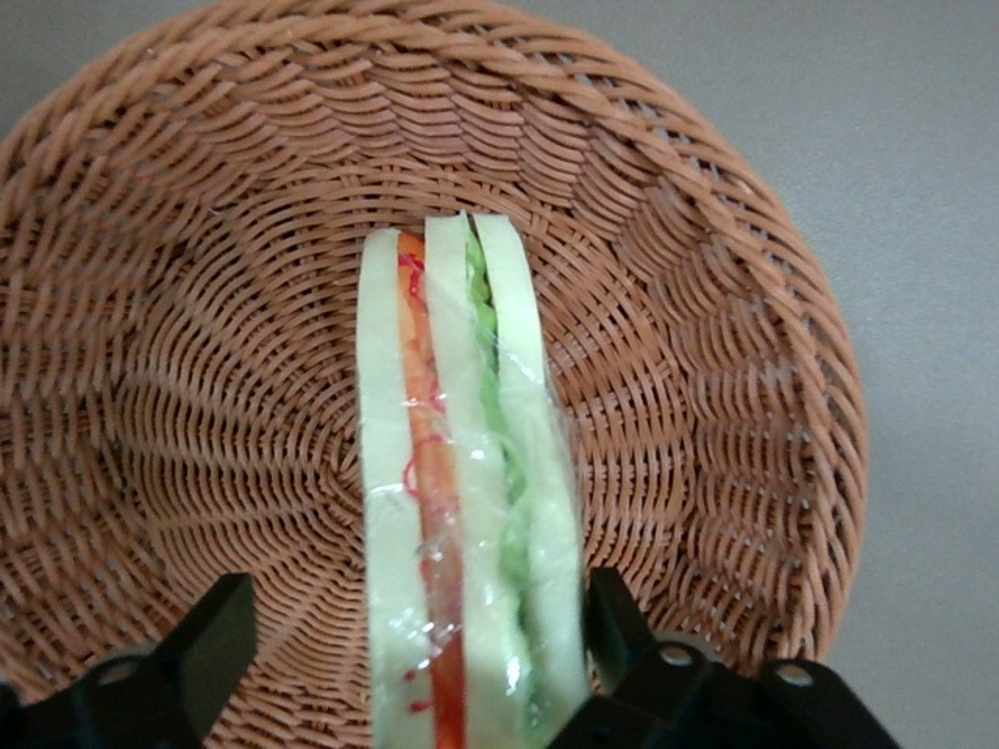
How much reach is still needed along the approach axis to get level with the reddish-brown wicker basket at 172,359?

67 mm

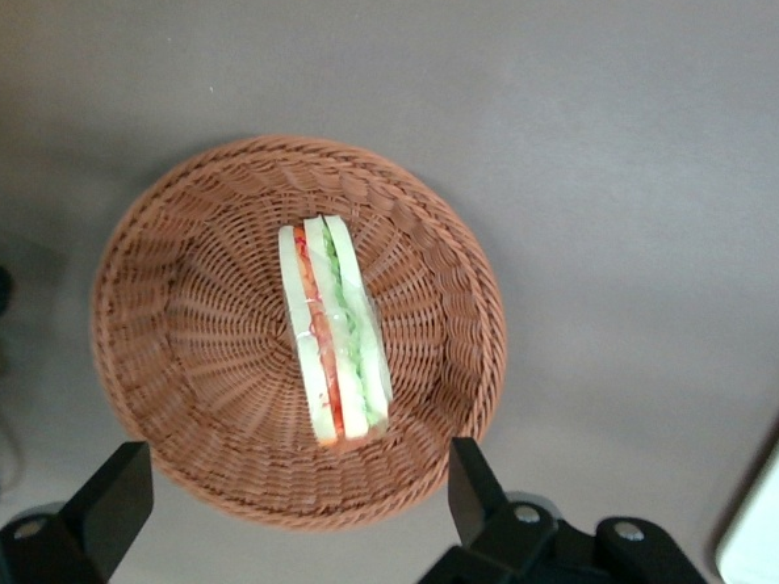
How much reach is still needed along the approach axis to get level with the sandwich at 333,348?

138 mm

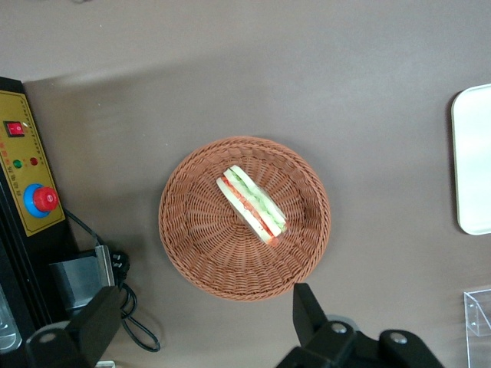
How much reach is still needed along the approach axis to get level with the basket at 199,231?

383 mm

